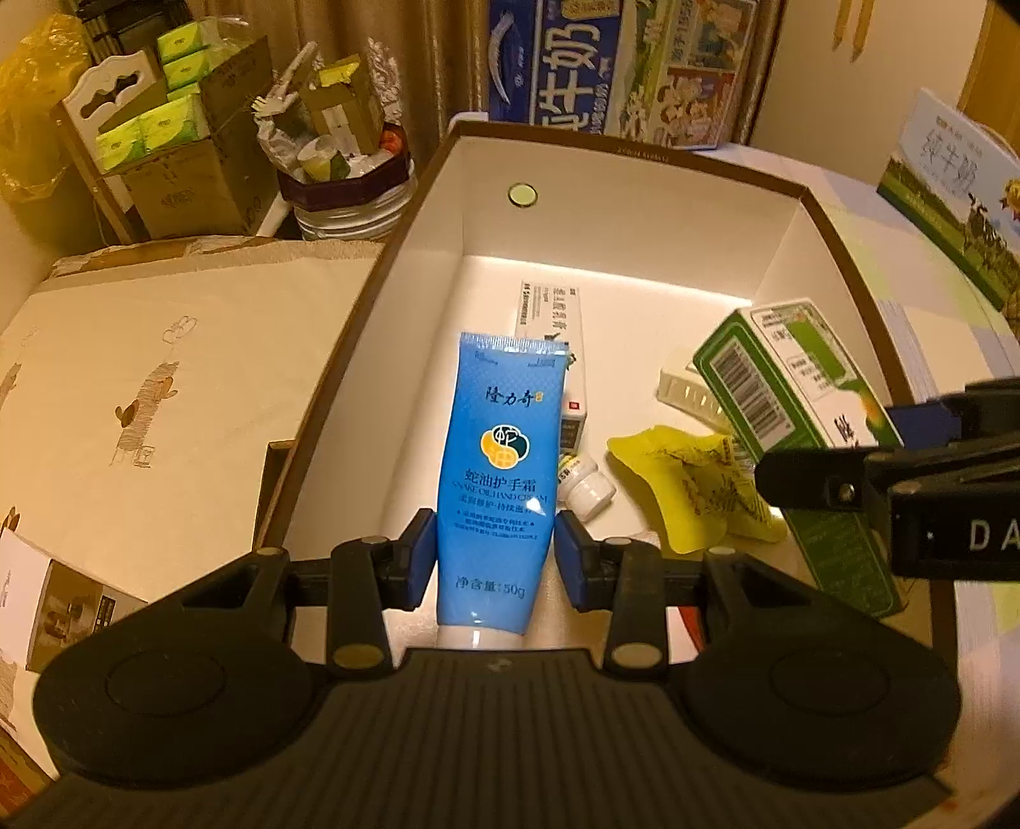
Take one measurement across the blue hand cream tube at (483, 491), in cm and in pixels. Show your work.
Actual span ≈ 3.7 cm
Opposite edges: (439, 488), (555, 498)
Span in the image = √((555 - 439)² + (498 - 488)²) = 116 px
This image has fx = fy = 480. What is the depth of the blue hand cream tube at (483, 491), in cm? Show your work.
Depth = focal length × actual span / span in the image = 480 × 3.7 / 116 = 15.3 cm
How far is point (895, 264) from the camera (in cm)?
39.2
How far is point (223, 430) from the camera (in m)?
0.586
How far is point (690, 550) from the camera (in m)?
0.208
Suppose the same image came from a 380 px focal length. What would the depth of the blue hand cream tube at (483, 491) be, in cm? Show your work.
Depth = focal length × actual span / span in the image = 380 × 3.7 / 116 = 12.1 cm
